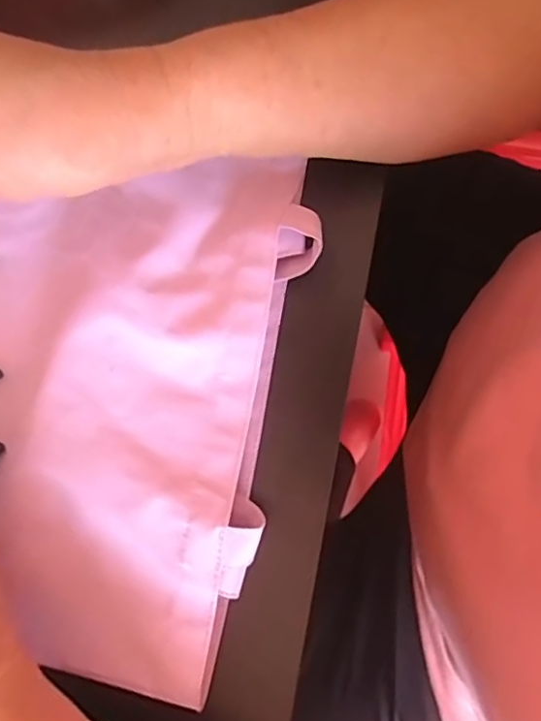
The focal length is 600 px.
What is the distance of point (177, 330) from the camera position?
272mm

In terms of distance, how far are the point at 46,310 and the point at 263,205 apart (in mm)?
116

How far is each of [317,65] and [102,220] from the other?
129 mm

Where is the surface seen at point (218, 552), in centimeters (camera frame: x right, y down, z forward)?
(-2.1, 7.4, 26.0)

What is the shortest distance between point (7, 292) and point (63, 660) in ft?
0.53

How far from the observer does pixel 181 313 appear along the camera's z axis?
273mm

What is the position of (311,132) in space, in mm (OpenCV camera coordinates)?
(17, -96, 236)

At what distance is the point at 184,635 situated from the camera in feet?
0.87

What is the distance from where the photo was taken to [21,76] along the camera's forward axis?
0.17 meters

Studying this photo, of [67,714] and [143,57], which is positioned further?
[67,714]

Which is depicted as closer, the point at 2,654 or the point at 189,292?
the point at 2,654

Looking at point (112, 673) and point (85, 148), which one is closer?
point (85, 148)

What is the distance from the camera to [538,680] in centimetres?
24.7

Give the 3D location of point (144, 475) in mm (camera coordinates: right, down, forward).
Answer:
(-53, 45, 267)

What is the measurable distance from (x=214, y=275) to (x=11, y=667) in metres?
0.16

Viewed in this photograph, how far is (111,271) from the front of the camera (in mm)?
274

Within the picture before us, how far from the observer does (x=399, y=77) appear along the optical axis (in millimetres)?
233

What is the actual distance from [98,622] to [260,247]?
170mm

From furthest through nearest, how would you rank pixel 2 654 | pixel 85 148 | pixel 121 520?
1. pixel 121 520
2. pixel 2 654
3. pixel 85 148

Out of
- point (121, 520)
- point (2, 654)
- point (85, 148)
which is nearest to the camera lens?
point (85, 148)

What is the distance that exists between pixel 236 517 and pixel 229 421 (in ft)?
0.13

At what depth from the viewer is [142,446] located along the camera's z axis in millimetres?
271

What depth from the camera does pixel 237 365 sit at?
27.1 cm
